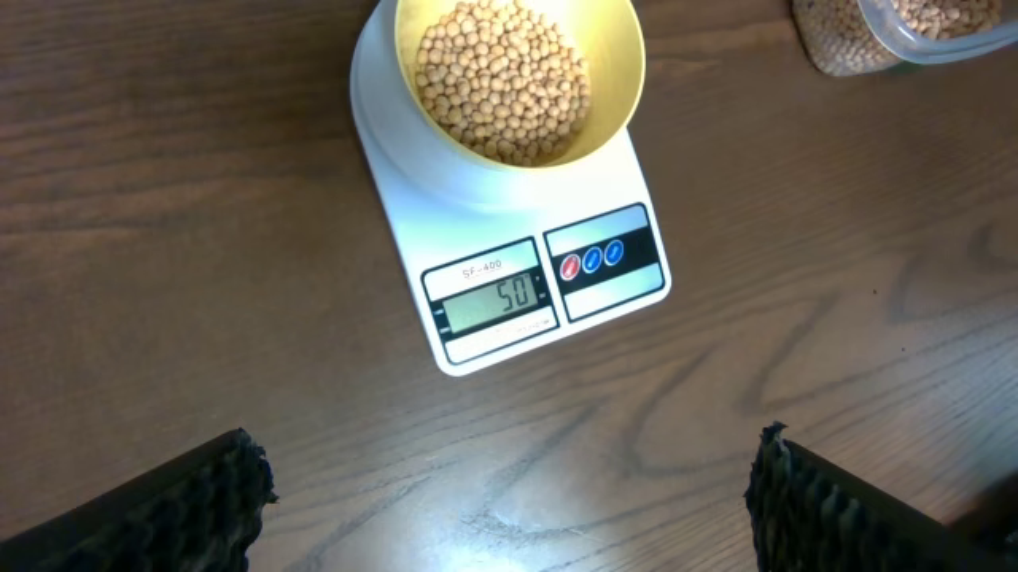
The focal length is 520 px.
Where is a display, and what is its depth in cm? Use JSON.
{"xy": [506, 296], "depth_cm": 29.3}
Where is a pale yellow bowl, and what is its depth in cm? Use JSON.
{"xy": [602, 45], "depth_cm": 27.1}
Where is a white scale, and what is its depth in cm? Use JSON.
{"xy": [535, 264], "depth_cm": 29.5}
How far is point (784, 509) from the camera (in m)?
0.089
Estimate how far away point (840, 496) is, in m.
0.075
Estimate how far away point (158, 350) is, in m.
0.266
